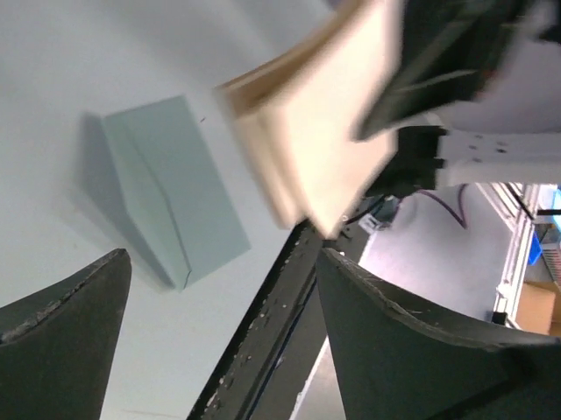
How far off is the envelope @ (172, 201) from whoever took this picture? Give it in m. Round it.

0.46

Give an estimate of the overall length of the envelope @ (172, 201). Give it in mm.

219

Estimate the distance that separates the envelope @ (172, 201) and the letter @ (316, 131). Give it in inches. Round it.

11

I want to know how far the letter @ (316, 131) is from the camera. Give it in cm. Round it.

19

